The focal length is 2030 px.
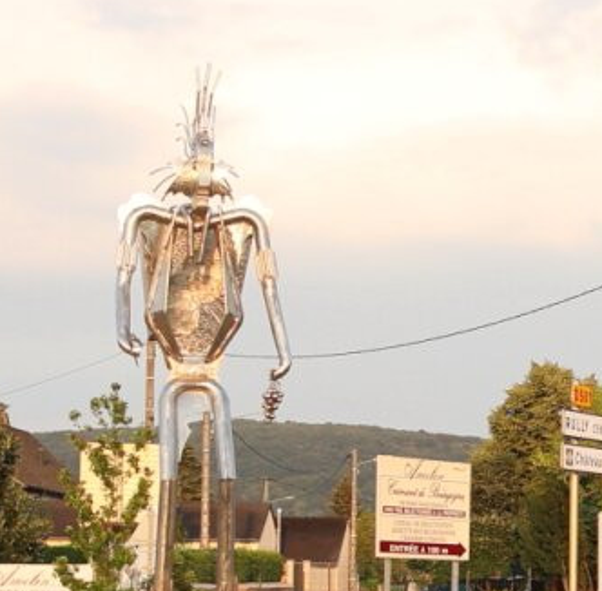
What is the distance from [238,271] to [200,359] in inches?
42.4

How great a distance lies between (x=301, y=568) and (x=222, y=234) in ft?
171

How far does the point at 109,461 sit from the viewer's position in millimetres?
22944

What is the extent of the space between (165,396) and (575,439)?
4.44 meters

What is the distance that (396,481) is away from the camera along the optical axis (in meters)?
29.1

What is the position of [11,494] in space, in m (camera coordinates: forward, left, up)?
(47.05, 6.73, -4.62)

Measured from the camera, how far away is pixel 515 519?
248 feet

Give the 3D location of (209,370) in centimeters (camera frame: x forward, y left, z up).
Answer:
(2212, 100, -82)

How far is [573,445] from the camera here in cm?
2166

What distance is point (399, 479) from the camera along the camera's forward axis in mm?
29134

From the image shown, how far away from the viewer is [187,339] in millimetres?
22070

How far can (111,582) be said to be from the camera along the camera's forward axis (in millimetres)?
23258

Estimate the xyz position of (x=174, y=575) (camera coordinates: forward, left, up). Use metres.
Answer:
(23.83, 1.48, -3.30)

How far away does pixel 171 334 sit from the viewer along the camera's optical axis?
72.2 ft

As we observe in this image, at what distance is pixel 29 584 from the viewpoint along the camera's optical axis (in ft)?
97.2

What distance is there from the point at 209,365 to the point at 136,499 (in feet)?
5.93
